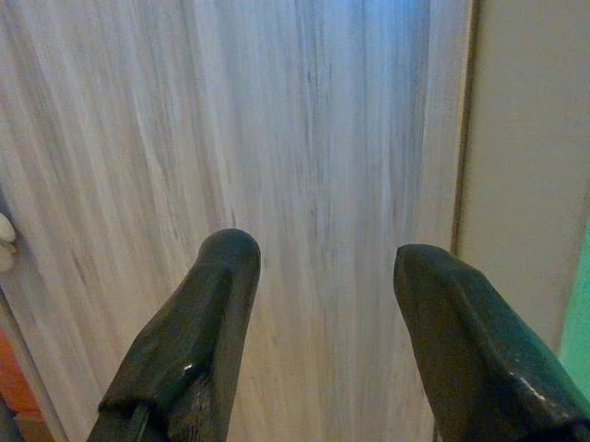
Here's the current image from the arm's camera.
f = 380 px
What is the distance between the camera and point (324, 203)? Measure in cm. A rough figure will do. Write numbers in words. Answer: Thirty-four centimetres.
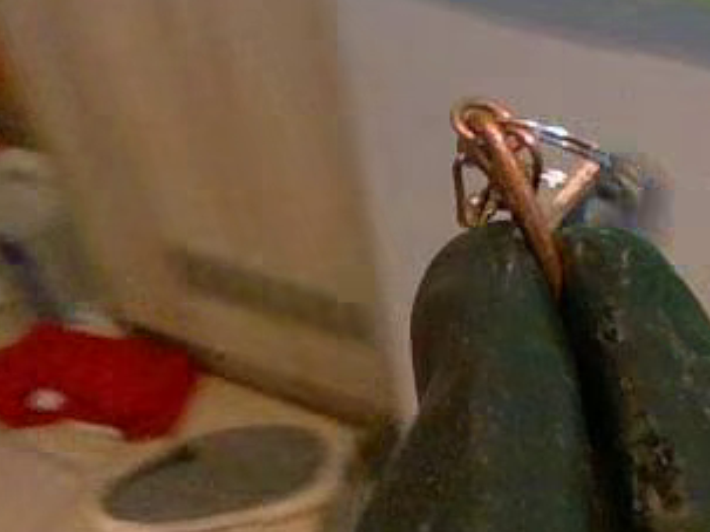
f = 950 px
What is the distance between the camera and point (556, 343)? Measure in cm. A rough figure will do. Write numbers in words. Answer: Seven centimetres.
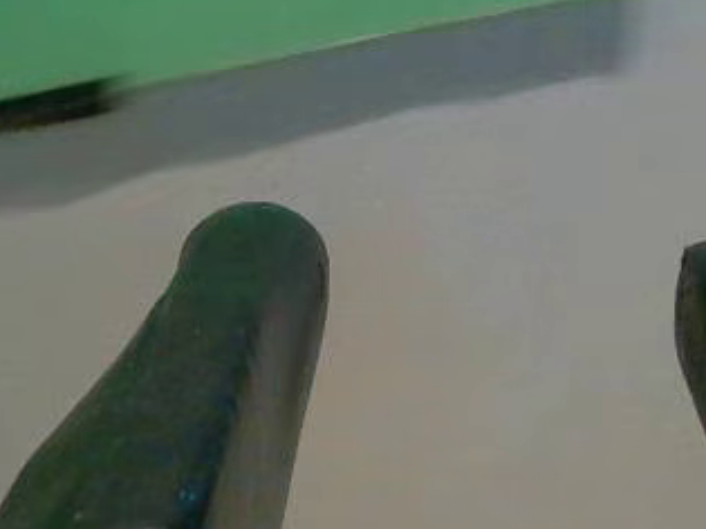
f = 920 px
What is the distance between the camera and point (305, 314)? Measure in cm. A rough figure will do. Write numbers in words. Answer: Nine centimetres.
